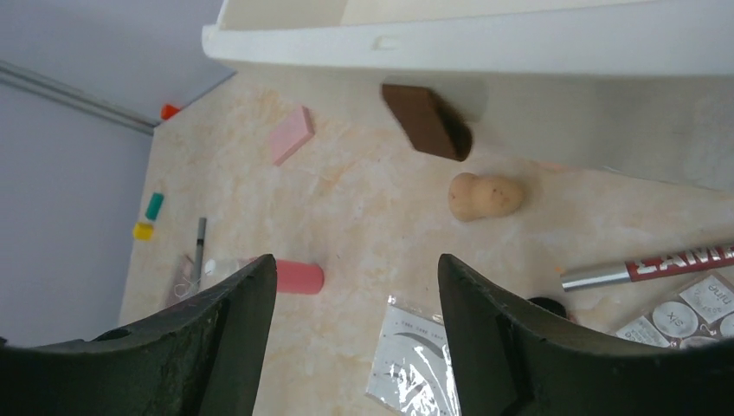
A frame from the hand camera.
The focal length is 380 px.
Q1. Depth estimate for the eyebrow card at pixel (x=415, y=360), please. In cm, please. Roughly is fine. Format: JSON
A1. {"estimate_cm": 32}

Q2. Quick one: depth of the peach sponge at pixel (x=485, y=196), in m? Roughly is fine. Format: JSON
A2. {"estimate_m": 0.28}

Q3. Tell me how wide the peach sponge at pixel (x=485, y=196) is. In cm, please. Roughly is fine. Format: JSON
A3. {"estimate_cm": 3}

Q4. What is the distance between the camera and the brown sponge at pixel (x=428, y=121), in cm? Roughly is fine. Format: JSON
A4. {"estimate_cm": 12}

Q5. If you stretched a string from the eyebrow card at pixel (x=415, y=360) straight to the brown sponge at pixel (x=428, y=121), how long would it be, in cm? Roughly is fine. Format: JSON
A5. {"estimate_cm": 25}

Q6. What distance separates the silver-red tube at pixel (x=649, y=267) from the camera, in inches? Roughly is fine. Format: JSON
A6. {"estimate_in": 9}

